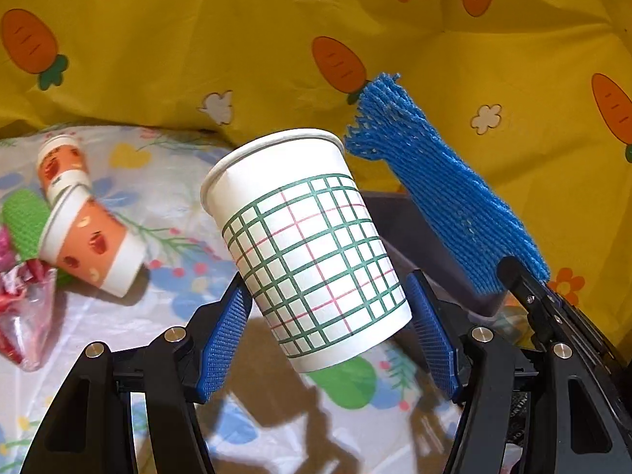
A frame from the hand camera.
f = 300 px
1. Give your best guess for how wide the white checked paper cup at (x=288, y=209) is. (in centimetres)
roughly 5.0 centimetres
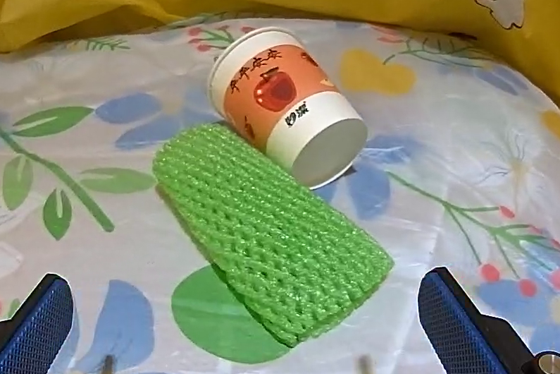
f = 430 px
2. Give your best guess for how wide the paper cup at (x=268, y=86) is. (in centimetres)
roughly 5.6 centimetres
